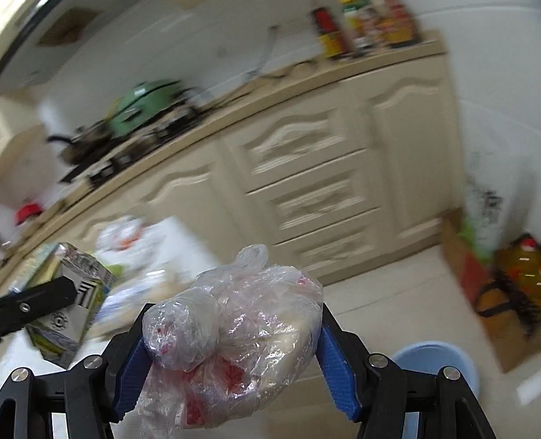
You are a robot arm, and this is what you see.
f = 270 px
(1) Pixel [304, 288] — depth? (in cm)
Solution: 12 centimeters
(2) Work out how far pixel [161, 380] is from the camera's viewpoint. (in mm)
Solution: 89 millimeters
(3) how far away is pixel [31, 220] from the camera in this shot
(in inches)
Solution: 50 inches
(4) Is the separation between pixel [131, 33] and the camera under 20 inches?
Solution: no
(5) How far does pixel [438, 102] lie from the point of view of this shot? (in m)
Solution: 0.68 meters
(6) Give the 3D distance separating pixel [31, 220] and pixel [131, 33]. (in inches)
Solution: 52 inches
